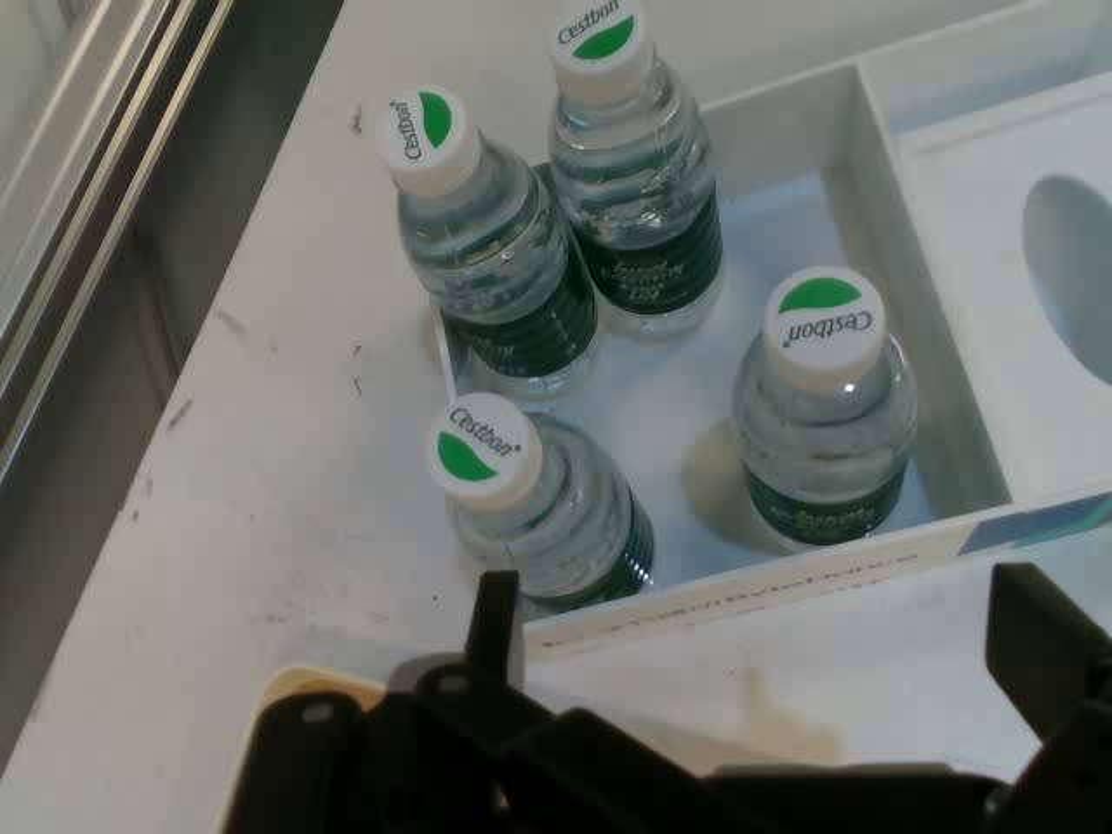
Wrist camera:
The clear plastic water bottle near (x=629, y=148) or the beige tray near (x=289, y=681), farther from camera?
beige tray
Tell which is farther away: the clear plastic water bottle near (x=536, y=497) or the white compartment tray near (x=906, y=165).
white compartment tray
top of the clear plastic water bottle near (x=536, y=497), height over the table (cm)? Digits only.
19.1
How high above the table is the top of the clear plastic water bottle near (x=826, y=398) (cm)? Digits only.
19.3
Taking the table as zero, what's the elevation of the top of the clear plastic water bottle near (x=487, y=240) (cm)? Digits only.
19.3
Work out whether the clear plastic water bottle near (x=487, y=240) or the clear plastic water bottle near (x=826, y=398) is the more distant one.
clear plastic water bottle near (x=487, y=240)
